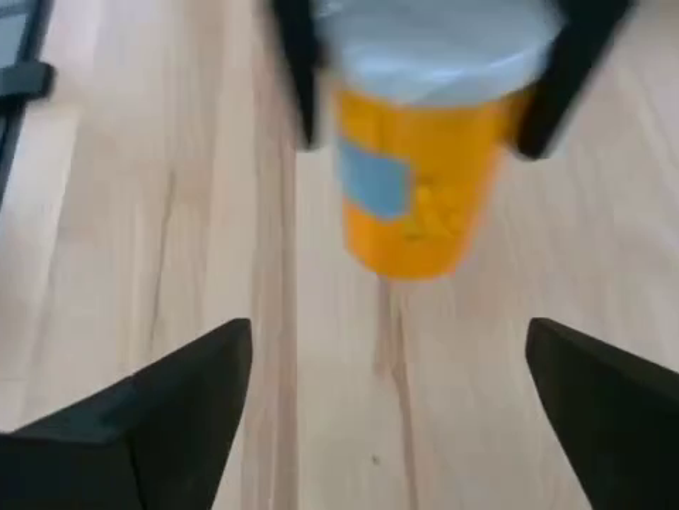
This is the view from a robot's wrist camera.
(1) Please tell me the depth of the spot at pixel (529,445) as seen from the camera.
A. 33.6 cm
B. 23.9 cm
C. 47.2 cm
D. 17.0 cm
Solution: D
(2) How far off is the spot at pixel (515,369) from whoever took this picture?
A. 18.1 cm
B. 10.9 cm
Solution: A
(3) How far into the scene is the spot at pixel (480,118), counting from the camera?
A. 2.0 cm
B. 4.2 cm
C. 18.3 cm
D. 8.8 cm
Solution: D
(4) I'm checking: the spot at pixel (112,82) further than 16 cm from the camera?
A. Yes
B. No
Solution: A
